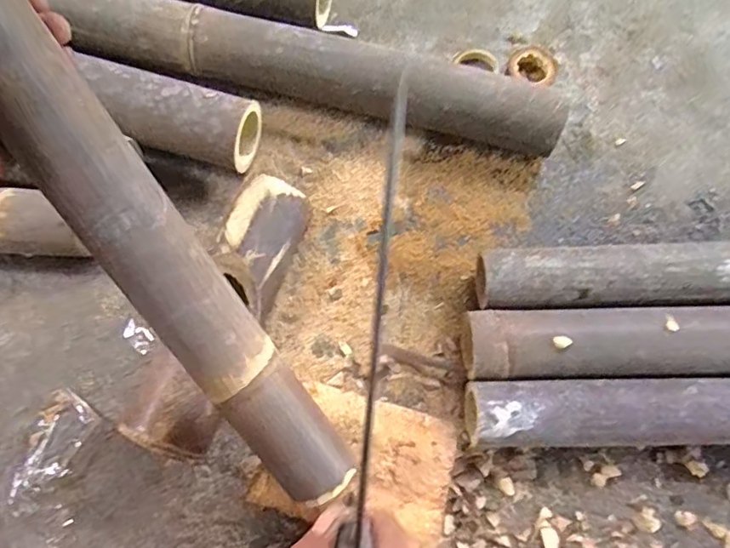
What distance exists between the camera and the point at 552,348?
494 millimetres

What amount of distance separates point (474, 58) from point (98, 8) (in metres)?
0.43

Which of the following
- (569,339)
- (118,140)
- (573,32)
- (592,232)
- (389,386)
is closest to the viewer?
(118,140)

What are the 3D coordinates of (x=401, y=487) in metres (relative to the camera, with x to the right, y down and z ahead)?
(0.031, 0.185, 0.477)

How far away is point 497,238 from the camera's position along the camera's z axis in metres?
0.59

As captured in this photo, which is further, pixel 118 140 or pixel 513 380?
pixel 513 380

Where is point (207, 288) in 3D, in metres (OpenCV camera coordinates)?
(-0.110, 0.010, 0.382)

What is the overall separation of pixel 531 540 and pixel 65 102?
0.51 m

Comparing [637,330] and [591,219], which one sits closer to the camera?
[637,330]

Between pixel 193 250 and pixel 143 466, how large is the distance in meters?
0.26

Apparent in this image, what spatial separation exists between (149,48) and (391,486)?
1.779 ft

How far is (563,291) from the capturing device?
0.52m

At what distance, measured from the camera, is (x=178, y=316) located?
0.37m

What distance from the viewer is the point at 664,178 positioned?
61.8 cm

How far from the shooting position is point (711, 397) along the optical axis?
48.4 cm

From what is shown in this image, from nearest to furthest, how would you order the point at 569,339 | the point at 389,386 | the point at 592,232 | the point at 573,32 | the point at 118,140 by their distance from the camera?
the point at 118,140
the point at 569,339
the point at 389,386
the point at 592,232
the point at 573,32

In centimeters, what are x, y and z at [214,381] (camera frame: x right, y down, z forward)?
(-10.7, 7.7, 39.2)

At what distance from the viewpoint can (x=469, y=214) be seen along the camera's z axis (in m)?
0.61

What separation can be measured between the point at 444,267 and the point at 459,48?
29.1 cm

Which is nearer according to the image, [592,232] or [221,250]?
[221,250]

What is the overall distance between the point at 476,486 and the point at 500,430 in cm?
7.3

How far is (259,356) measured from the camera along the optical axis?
0.40 meters

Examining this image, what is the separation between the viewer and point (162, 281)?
1.207 ft
